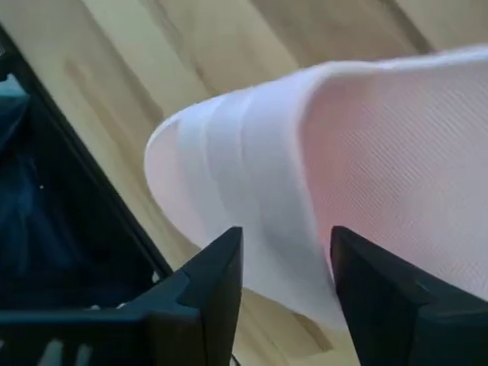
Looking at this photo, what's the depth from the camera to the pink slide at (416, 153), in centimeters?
12.2 cm

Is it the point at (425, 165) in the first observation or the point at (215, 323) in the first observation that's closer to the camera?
the point at (215, 323) in the first observation

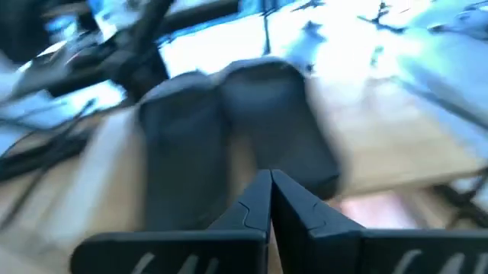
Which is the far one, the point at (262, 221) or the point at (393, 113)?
the point at (393, 113)

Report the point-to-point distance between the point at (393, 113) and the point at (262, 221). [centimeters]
26.1 cm

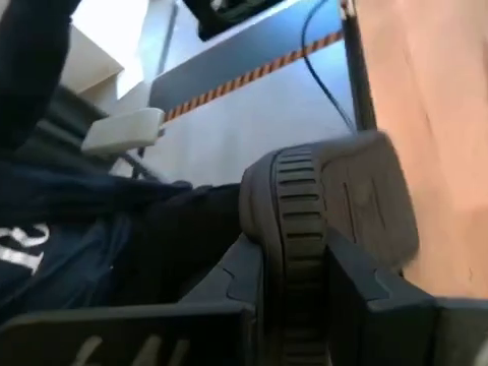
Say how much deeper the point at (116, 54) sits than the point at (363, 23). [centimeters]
188.8 cm

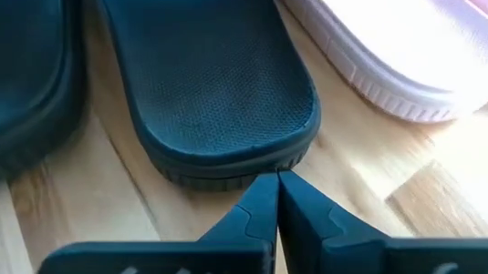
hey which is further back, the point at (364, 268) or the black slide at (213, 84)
the black slide at (213, 84)

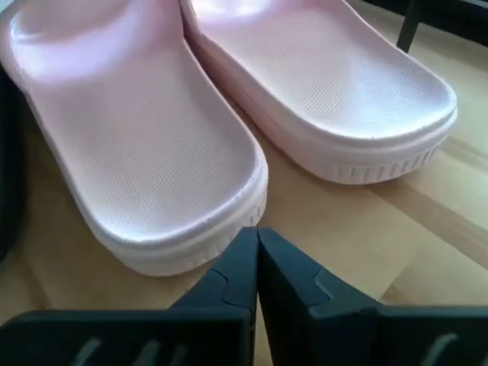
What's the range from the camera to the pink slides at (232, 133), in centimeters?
14.2 cm

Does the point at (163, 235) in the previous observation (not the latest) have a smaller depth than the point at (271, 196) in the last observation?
yes

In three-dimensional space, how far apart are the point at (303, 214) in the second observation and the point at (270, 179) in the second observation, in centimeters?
2.7 cm

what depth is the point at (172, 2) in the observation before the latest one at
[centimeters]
14.8 cm

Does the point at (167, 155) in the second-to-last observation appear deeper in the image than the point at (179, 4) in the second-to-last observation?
no

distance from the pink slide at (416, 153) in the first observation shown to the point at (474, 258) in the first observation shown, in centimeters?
4.7 cm

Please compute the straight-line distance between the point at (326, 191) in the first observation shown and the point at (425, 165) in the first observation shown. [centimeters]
3.8 cm

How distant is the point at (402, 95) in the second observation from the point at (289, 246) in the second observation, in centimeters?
28.3 cm

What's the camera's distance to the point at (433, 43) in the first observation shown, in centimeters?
11.6 cm

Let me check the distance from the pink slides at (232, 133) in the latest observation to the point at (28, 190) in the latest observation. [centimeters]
10.9 cm

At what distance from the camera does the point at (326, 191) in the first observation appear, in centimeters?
13.4 cm

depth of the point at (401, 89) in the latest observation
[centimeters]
15.6 cm

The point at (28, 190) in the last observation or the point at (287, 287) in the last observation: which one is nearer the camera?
the point at (287, 287) in the last observation

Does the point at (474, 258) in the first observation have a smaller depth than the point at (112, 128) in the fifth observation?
yes

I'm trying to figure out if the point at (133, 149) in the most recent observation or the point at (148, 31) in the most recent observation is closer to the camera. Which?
the point at (133, 149) in the most recent observation

